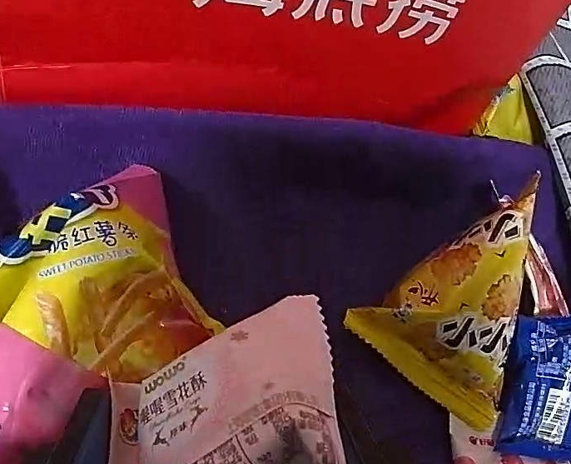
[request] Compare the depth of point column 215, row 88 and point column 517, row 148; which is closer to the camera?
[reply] point column 215, row 88
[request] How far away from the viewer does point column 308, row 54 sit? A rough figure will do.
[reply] 179 millimetres
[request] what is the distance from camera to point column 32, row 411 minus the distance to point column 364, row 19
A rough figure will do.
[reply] -70 millimetres
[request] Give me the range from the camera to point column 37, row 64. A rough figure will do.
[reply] 153 millimetres
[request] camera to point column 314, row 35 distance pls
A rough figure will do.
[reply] 172 millimetres
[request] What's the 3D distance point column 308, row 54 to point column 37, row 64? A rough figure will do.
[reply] 95 millimetres
